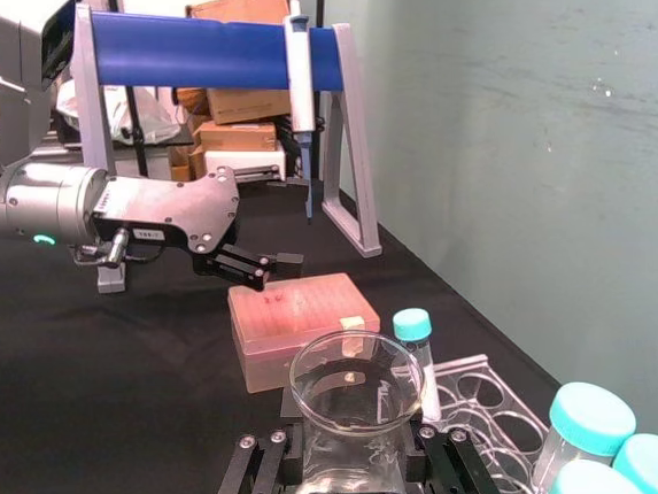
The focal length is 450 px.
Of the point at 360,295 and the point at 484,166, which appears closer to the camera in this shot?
the point at 360,295

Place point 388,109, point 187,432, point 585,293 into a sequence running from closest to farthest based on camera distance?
1. point 187,432
2. point 585,293
3. point 388,109

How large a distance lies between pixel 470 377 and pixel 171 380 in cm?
23.8

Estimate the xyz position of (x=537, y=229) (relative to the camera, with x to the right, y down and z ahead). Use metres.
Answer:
(0.404, -0.034, 0.870)

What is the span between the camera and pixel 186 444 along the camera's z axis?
0.32m

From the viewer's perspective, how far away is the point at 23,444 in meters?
0.32

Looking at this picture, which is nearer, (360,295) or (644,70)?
(360,295)

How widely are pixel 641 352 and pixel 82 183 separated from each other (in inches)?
31.62

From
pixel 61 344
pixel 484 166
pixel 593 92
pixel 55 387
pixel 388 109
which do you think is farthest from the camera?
pixel 388 109

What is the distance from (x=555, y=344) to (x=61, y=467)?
837 mm

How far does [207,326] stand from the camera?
0.44m

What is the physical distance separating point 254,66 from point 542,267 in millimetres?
669

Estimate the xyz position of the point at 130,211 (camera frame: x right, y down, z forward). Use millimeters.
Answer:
(-136, -24, 309)

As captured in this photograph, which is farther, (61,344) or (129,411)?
(61,344)

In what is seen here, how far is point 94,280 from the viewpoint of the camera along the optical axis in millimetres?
496

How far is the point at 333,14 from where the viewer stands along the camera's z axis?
1.64m

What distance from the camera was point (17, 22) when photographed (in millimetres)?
207

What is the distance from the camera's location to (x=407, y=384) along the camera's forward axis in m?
0.15

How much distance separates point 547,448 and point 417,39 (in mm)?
1147

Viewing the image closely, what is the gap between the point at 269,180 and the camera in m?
0.35

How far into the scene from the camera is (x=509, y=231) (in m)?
0.94

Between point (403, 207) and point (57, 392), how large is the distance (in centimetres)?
110.0

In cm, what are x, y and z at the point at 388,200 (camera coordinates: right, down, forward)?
(18.8, -14.7, 142.6)
